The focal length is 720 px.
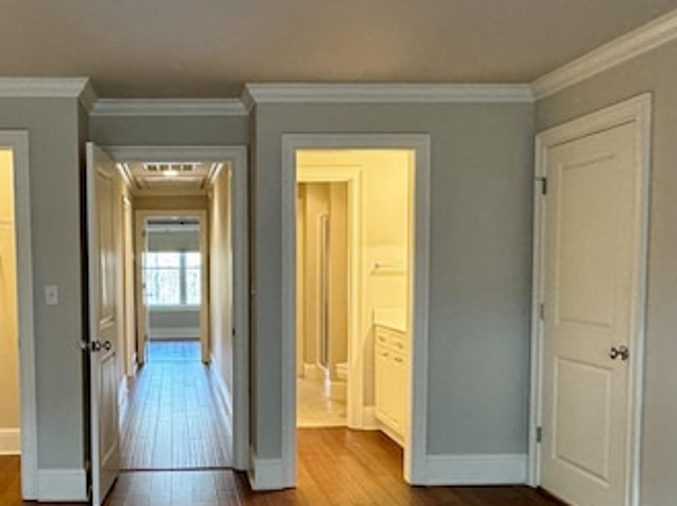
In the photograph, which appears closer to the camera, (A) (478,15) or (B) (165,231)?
(A) (478,15)

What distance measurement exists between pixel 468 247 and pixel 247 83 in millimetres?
1603

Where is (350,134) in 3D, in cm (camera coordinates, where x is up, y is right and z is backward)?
(68, 5, -431)

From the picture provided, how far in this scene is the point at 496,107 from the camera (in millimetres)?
4496

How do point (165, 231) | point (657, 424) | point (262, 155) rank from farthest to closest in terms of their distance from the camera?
1. point (165, 231)
2. point (262, 155)
3. point (657, 424)

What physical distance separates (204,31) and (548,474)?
308cm

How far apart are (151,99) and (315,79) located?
1.03 m

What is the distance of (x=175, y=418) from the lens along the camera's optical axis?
19.9 feet

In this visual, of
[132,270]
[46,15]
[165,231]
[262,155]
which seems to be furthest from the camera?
[165,231]

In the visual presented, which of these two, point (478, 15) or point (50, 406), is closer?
point (478, 15)

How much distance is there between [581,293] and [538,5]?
62.5 inches

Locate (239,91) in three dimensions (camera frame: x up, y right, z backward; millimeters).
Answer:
(932, -588, -4233)

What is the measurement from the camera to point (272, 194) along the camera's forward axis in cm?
420

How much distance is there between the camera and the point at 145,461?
466cm

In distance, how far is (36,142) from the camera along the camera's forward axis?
3.86 metres

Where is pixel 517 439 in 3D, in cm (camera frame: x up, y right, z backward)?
(-113, 106, -448)

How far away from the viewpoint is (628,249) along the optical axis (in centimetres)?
368

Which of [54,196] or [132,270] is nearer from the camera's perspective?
[54,196]

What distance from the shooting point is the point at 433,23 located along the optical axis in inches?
129

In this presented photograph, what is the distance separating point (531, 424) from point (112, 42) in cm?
318

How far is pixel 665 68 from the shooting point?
348 centimetres

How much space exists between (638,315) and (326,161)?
2.84 meters

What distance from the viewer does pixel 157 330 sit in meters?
13.4
